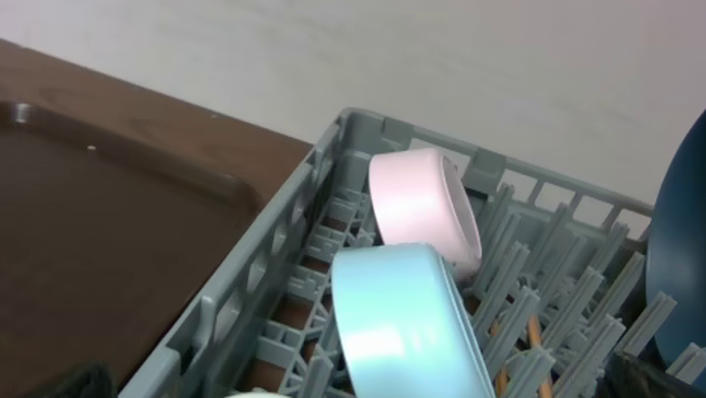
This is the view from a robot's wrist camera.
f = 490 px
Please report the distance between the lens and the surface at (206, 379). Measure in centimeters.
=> approximately 22.1 centimeters
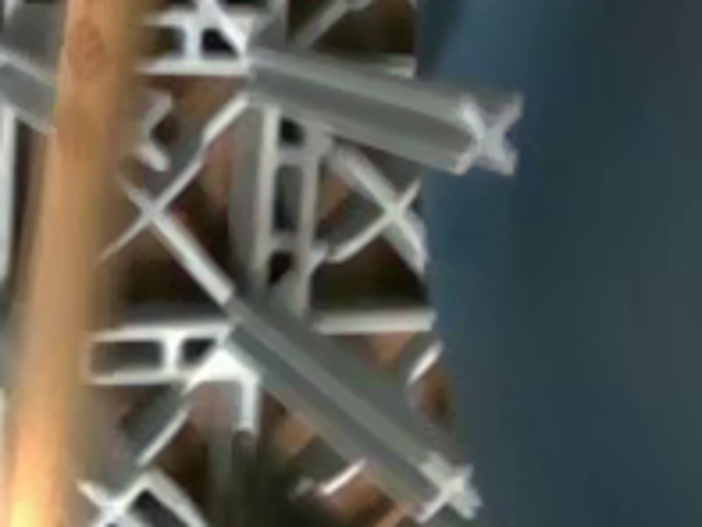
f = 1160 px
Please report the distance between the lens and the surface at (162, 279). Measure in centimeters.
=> approximately 24.6 centimeters
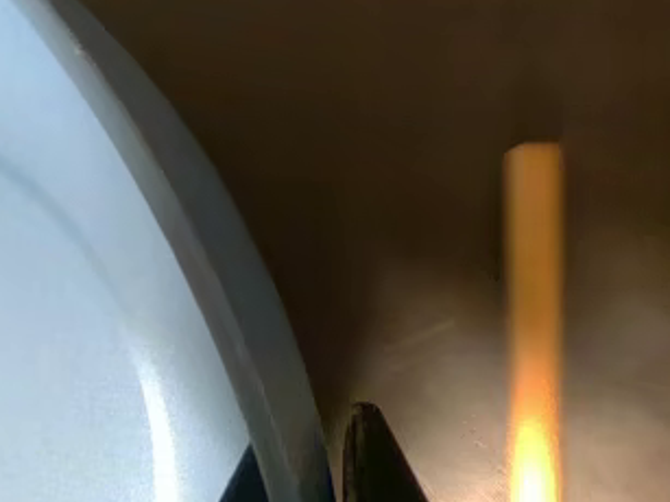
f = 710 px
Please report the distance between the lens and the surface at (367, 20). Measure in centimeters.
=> approximately 12.8 centimeters
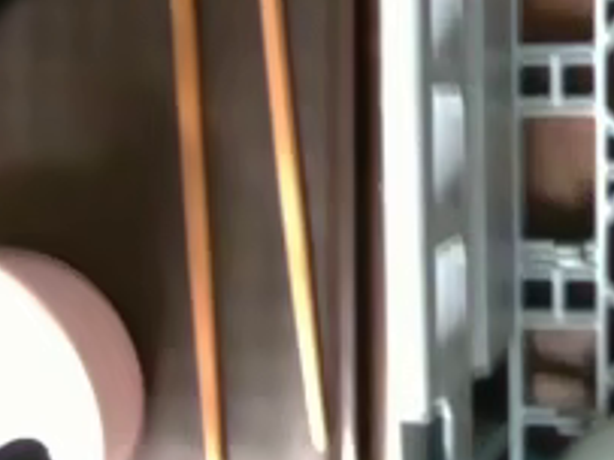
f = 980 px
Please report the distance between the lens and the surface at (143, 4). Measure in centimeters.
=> approximately 35.5 centimeters
